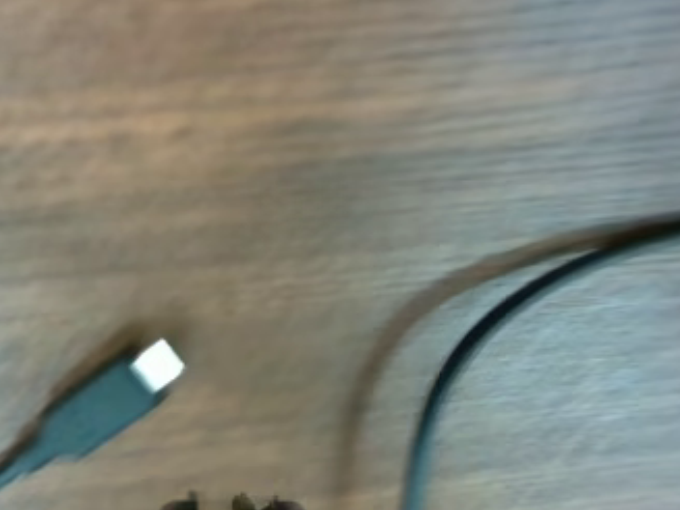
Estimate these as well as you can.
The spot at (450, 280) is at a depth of 136 mm.
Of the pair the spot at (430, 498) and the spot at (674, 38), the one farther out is the spot at (430, 498).
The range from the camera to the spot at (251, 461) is 143 mm.
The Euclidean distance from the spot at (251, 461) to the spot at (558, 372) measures 70 mm.
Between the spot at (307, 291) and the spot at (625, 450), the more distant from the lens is the spot at (625, 450).
